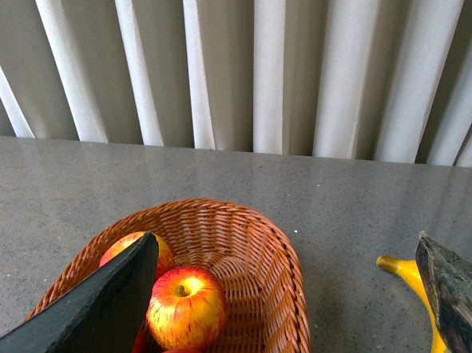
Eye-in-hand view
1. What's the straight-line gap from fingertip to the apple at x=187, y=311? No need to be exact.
It's 8 inches.
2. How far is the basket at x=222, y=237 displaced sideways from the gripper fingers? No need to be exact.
Looks like 2 inches to the left.
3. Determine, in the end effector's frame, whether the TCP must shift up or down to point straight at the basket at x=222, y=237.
Move the gripper down.
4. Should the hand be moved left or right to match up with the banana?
From what I can see, right.
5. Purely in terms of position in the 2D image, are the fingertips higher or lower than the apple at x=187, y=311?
The fingertips are higher in the 2D image.
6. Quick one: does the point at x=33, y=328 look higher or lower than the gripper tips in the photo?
In the photo, the point at x=33, y=328 appears lower than the gripper tips.
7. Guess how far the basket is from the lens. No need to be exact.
That's 16 inches.
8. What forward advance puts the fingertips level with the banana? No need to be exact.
8 inches or so.
